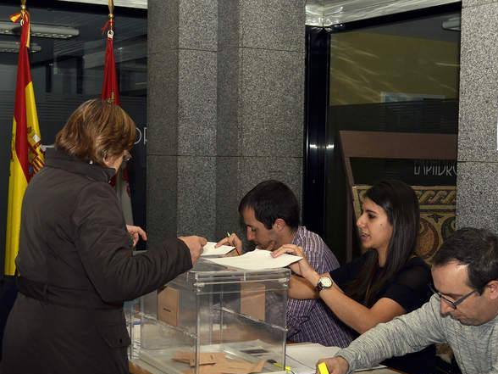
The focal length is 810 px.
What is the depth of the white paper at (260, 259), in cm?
266.6
